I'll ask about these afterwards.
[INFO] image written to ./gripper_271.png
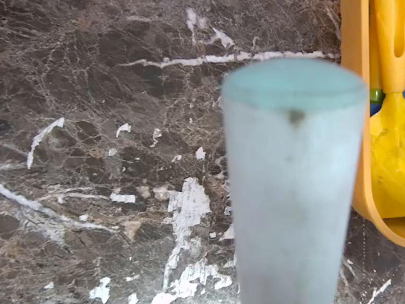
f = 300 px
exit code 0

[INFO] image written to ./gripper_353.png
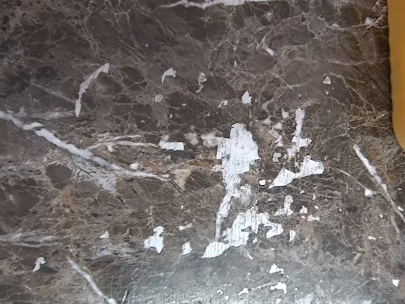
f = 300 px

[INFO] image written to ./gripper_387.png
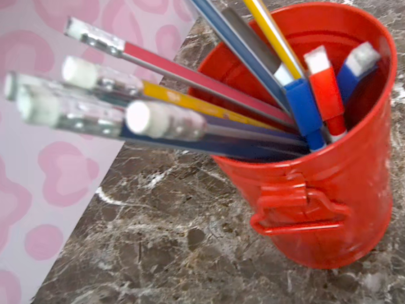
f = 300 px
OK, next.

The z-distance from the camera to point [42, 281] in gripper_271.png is 26.4 cm.
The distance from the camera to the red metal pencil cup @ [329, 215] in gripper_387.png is 11.9 cm.
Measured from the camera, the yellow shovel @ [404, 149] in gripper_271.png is 22.5 cm away.
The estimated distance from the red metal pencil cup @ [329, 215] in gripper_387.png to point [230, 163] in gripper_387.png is 4.8 cm.
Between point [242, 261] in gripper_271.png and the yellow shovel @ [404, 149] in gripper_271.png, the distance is 23.2 cm.
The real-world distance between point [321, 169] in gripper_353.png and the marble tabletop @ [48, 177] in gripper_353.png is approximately 20.5 cm.
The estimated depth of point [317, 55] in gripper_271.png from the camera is 26.5 cm.
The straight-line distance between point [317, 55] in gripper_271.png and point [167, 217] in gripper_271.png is 18.7 cm.
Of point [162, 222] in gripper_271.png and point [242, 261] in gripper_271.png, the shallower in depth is point [242, 261] in gripper_271.png.
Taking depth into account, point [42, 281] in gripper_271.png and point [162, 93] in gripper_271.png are 16.0 cm apart.
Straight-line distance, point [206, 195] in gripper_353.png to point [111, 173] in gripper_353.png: 7.0 cm.
